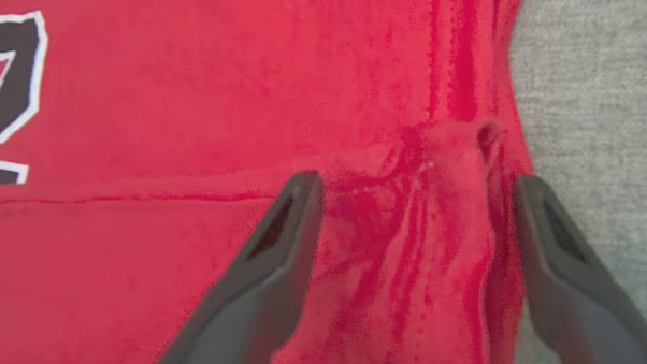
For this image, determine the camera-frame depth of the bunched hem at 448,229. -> 10.0 cm
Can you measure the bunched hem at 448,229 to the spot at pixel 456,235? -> 0.2 cm
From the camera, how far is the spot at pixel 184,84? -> 14.5 cm
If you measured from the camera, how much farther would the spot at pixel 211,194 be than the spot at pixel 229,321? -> 5.9 cm
